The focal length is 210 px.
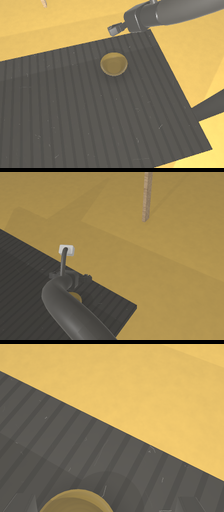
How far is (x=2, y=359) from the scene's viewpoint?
4.270 ft

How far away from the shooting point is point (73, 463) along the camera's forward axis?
32.3 centimetres

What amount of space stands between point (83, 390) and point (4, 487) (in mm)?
933

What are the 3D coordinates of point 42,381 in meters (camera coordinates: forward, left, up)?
(1.224, 0.394, 0.263)

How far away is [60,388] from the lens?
120.2 cm

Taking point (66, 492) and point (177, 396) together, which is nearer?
point (66, 492)

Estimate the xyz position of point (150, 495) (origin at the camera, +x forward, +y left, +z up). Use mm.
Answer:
(301, -53, -95)

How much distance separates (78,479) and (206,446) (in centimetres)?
88.6

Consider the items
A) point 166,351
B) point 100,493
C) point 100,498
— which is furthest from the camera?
point 166,351

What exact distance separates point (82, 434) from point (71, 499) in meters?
0.103

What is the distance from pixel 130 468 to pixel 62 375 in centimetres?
104.2

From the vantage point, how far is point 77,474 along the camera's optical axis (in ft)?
1.035

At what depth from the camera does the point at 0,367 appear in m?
1.273

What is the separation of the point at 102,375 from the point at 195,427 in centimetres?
58.2

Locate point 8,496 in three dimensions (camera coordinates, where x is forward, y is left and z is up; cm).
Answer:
(30.3, 14.6, -9.7)

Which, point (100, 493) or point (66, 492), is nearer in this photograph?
point (66, 492)

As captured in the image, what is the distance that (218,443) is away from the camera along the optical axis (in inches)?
41.16

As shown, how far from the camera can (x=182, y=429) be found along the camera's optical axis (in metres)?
1.080

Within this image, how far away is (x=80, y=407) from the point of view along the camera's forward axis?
114.6 cm

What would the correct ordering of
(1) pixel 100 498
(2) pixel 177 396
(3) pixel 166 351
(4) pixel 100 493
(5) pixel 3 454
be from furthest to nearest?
1. (3) pixel 166 351
2. (2) pixel 177 396
3. (5) pixel 3 454
4. (4) pixel 100 493
5. (1) pixel 100 498

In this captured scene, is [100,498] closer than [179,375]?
Yes

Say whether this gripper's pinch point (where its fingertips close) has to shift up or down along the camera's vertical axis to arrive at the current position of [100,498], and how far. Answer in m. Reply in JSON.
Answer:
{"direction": "down", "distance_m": 0.046}

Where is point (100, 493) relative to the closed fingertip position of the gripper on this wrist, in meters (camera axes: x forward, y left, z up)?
(0.185, 0.013, -0.050)

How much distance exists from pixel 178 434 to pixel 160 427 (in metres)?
0.096

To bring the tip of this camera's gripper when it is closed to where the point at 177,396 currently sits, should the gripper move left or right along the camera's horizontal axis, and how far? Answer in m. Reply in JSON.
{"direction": "right", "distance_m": 0.359}

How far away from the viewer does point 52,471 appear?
31.8 centimetres

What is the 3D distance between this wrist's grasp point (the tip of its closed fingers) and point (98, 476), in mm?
198
